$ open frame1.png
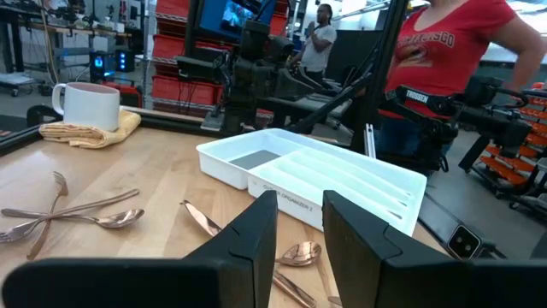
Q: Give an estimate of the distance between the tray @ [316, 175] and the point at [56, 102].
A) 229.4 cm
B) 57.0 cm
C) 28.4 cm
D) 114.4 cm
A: B) 57.0 cm
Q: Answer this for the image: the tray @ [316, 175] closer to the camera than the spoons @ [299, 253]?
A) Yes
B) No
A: B) No
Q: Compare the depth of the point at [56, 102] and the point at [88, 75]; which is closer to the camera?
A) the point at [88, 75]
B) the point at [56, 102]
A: B) the point at [56, 102]
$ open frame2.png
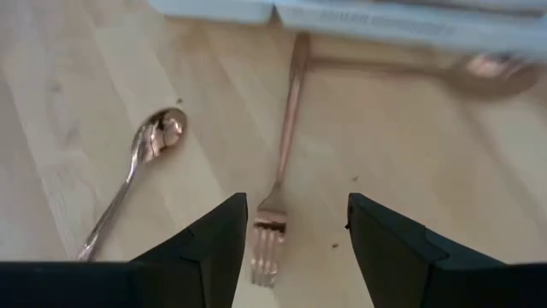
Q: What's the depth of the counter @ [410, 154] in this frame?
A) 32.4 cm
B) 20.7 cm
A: B) 20.7 cm
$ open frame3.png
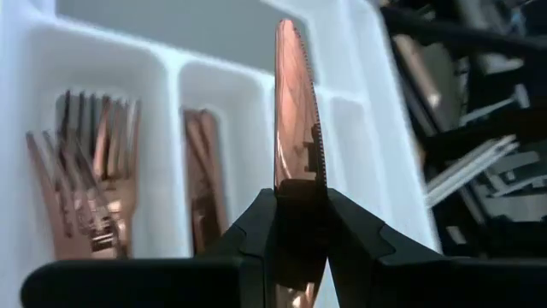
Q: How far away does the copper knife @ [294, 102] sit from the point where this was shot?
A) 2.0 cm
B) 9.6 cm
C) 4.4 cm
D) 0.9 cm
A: B) 9.6 cm
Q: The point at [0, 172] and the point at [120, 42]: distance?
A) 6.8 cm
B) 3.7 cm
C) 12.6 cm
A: A) 6.8 cm
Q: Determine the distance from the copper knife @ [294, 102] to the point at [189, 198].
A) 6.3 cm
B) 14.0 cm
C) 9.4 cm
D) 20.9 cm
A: C) 9.4 cm
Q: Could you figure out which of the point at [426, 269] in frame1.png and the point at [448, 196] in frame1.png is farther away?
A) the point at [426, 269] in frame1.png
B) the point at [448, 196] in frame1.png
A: B) the point at [448, 196] in frame1.png
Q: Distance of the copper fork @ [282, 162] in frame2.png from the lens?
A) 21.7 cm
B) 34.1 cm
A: A) 21.7 cm
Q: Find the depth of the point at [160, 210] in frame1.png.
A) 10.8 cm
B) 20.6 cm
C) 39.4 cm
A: C) 39.4 cm
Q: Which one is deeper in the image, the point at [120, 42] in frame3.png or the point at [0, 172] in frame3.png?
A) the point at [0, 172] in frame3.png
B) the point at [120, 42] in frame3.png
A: B) the point at [120, 42] in frame3.png
